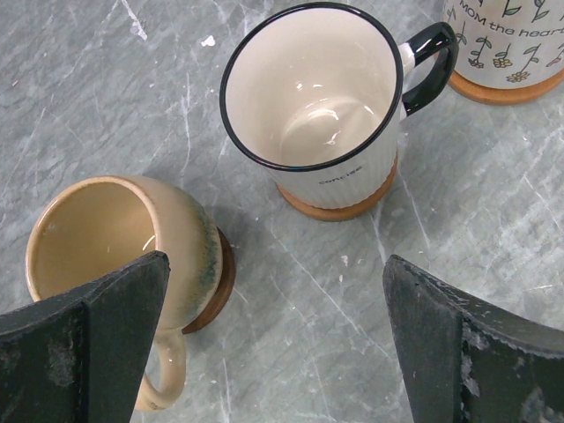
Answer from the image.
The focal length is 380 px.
Give the straight-line distance between the tan mug at <115, 218> and the tool tip. No need to be exact.
Answer:
Approx. 15cm
Tell the distance of the fingers tips to the white dark-rimmed cup. No need to be exact.
Answer:
Approx. 13cm
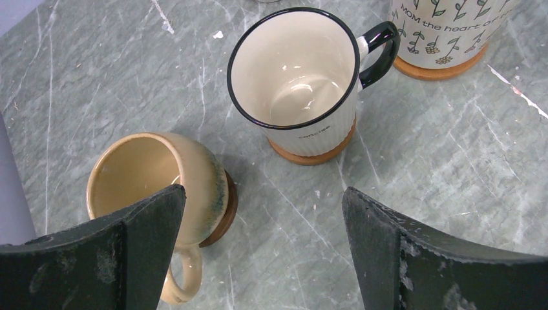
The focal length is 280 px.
Give the straight-line distance between the tan mug at <151, 161> and the tool tip. No need to be exact.
Answer:
Approx. 15cm
Tell the distance of the fingers tips to the tan coaster at <427, 74>. No need to be exact.
Answer:
Approx. 20cm
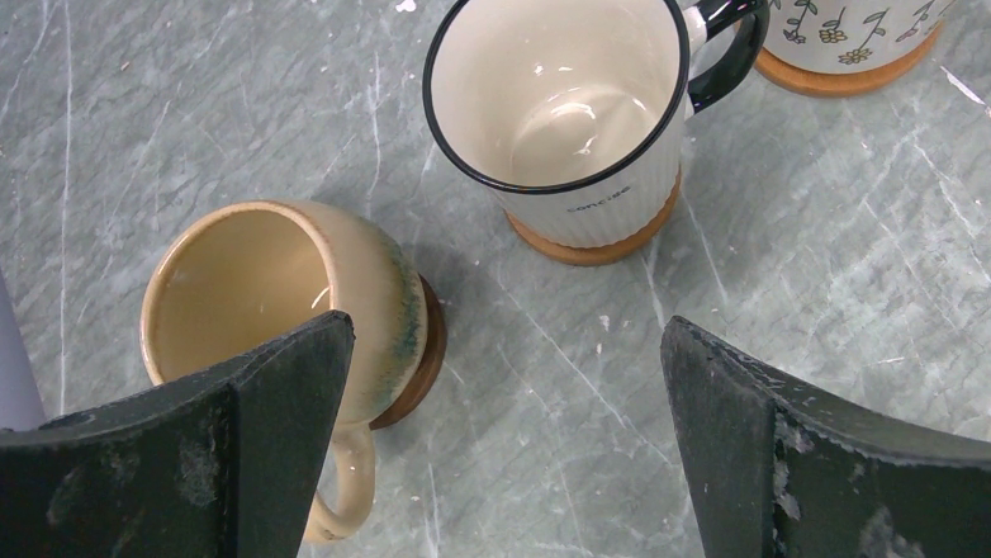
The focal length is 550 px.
Give the straight-line distance between the brown coaster at <820, 85> and the tool tip. No need to be exact.
Answer:
Approx. 20cm
Tell the distance of the fingers tips to the white dark-rimmed cup. No need to be exact.
Answer:
Approx. 13cm
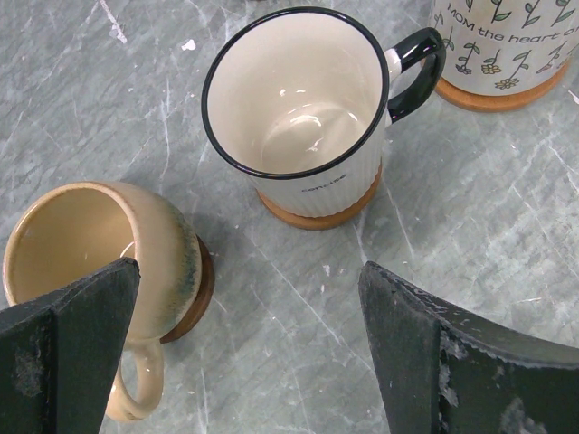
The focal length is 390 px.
Give the straight-line distance between the tan cup at <96, 221> and the tool tip. No need to be exact.
Answer:
Approx. 15cm
Tell the distance of the fingers tips to the white dark-rimmed cup at <296, 101>. No need to be exact.
Answer:
Approx. 13cm
